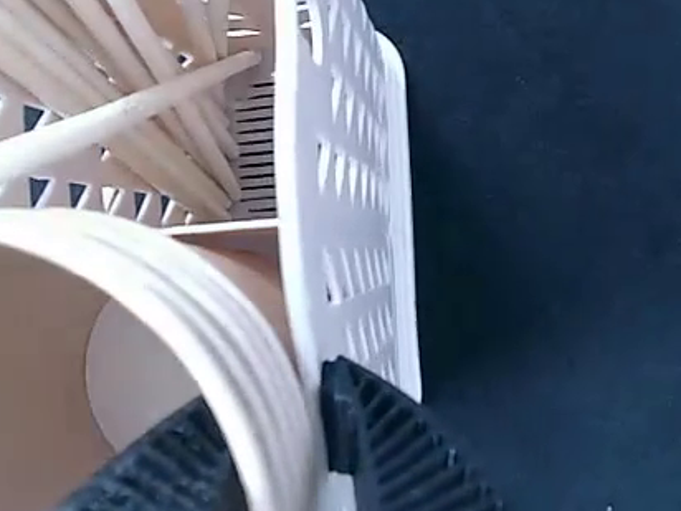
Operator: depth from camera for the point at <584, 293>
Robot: 267 millimeters
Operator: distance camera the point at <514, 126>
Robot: 265 millimeters
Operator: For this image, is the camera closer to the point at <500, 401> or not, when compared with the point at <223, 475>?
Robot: No
